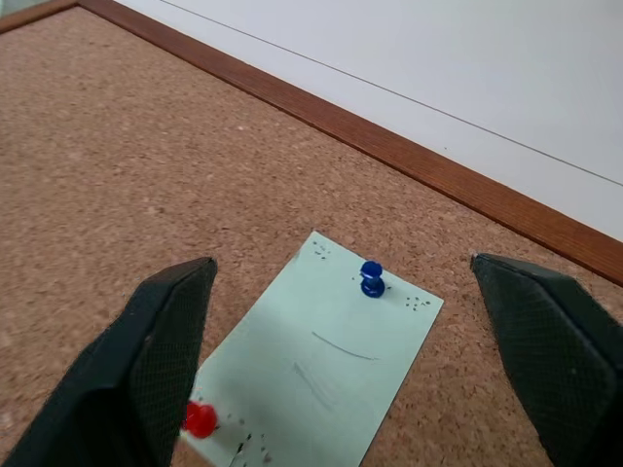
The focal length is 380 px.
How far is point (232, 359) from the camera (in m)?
0.11
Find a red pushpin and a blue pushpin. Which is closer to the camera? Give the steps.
Red pushpin: pixel (200, 423), depth ≈ 9.9 cm
Blue pushpin: pixel (373, 286), depth ≈ 12.4 cm
Depths: 9.9 < 12.4
Closer to the camera: red pushpin
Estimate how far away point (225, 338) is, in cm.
11.7
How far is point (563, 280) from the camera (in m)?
0.07
